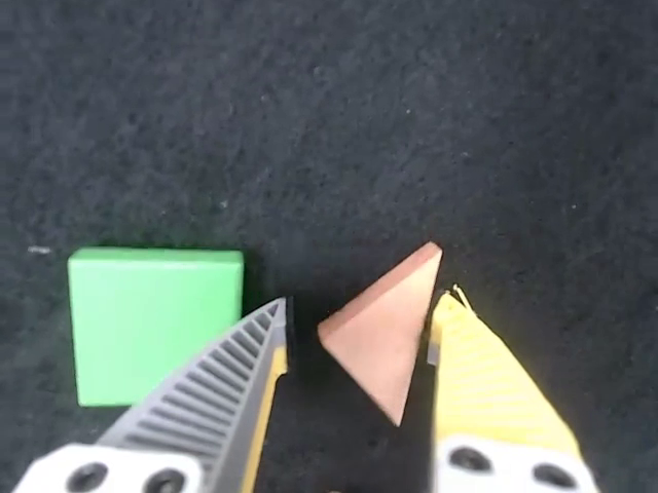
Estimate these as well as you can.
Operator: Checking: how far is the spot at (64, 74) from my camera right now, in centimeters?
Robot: 9.6
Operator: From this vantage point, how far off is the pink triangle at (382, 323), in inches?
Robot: 4.5
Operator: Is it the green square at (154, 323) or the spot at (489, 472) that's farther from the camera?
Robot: green square at (154, 323)
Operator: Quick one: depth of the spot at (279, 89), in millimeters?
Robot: 101
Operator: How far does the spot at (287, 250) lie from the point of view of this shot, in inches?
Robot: 4.5
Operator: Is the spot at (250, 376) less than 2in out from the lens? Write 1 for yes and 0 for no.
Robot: 0
